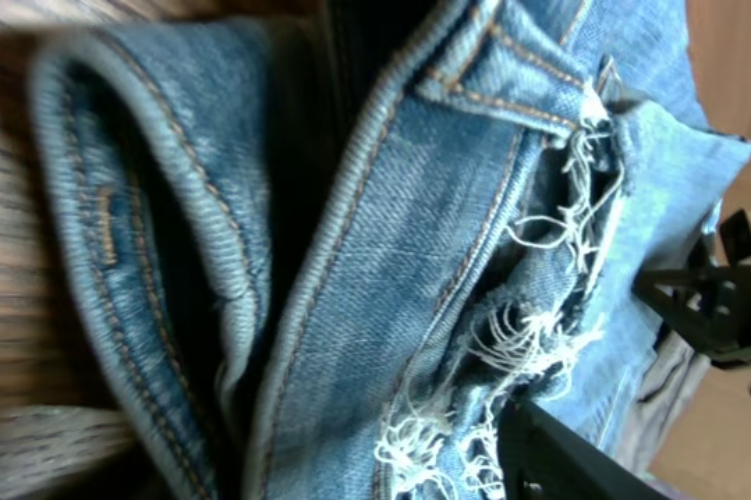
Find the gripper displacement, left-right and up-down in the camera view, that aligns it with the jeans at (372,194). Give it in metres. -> Right 0.001 m / up 0.050 m
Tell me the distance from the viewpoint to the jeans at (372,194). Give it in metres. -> 0.069 m
